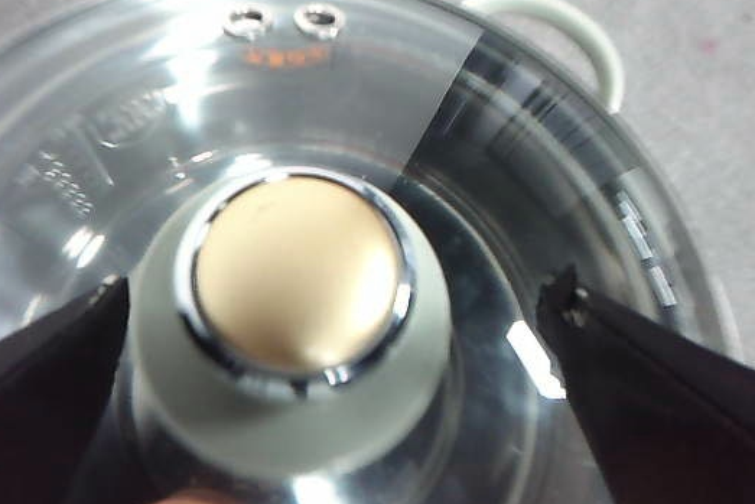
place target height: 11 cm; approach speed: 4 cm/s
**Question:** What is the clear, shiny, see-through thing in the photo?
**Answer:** A glass lid

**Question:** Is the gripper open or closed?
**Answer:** The gripper is open.

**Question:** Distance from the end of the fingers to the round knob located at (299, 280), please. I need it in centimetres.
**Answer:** ~1.4 centimetres.

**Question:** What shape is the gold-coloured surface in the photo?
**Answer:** It is round and slightly domed.

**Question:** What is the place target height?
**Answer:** 11 cm

